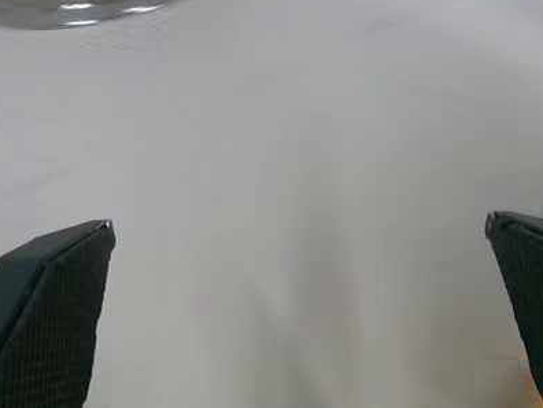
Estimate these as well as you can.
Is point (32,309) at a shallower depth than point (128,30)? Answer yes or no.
Yes.

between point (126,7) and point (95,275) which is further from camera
Point (126,7).

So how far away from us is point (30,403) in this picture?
Roughly 2.5 in.

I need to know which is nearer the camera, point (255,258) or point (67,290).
Point (67,290).

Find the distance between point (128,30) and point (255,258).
Roughly 9.1 in.

